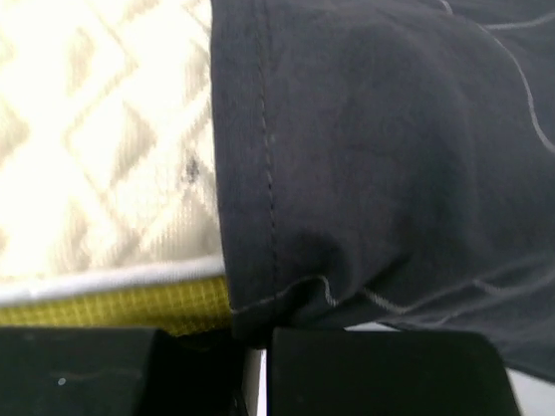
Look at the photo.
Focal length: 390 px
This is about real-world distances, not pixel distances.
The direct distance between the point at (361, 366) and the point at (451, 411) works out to 0.3 inches.
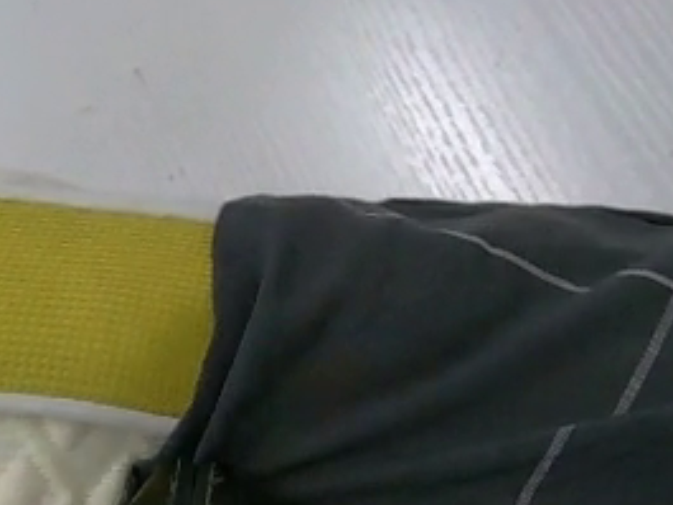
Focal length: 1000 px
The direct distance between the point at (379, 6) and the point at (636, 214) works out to 4.6 inches.
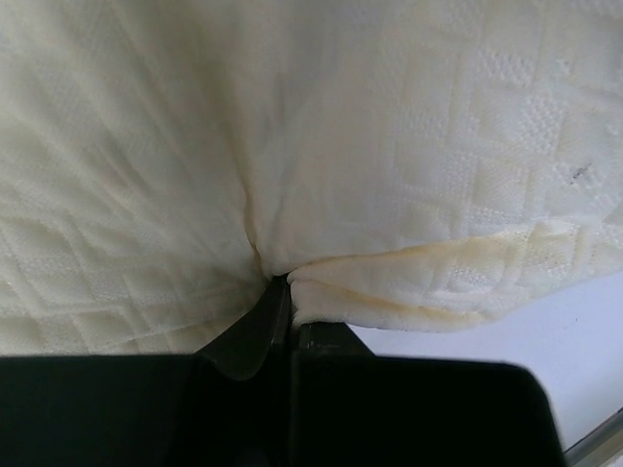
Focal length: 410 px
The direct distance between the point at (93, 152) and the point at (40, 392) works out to 2.8 inches.
